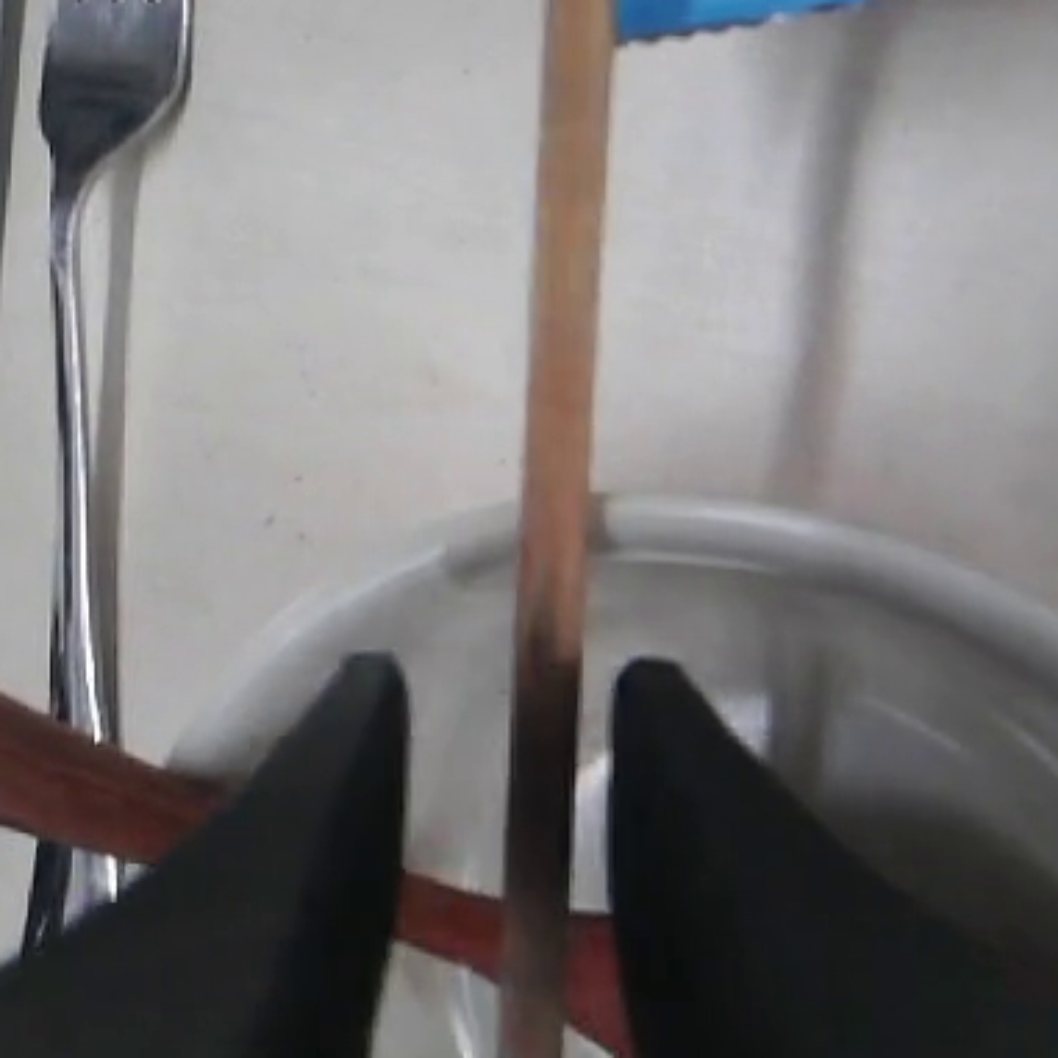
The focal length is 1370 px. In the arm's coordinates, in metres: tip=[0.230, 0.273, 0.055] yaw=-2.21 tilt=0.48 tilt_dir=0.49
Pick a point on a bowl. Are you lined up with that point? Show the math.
Bowl: at (992, 759)
Where the gripper would land: (664, 627)
Error right in the image ≈ 0.039 m
Error up in the image ≈ -0.010 m
Image right, in the arm's axes = (cos(yaw), sin(yaw)) = (cos(-2.21), sin(-2.21)) = (-0.597, -0.803)
Image up, in the arm's axes = (-sin(yaw), cos(yaw)) = (0.803, -0.597)
Move = error right × image right + error up × image up = 0.039 × (-0.597, -0.803) + (-0.010) × (0.803, -0.597) = (-0.031, -0.025) m
New position = tip + move = (0.230, 0.273) + (-0.031, -0.025) = (0.199, 0.248) m
Distance to move = √((-0.031)² + (-0.025)²) = 0.040 m
Lined up (within 0.02 m)? 0.040 ≥ 0.02, so no
